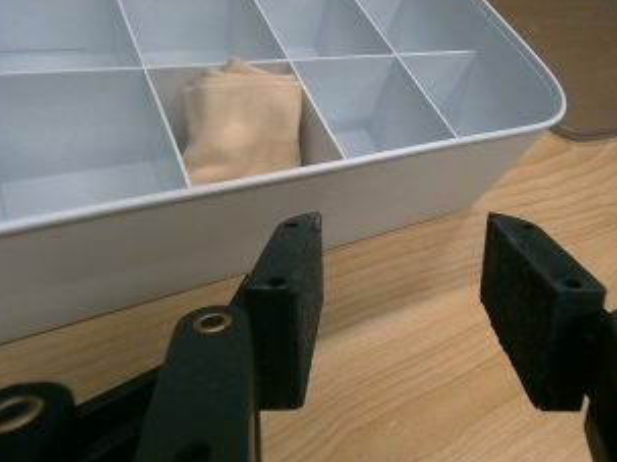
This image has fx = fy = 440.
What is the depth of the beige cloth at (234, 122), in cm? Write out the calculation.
Physical size ~ 4.5 cm
Opposite edges: (188, 122), (298, 122)
Size in pixels = 298 - 188 = 110 px
Depth = focal length * physical size / size in pixels = 440 * 4.5 / 110 = 18.0 cm
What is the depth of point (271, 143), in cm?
18.9
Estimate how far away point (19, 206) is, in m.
0.181
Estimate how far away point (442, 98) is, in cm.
28.1
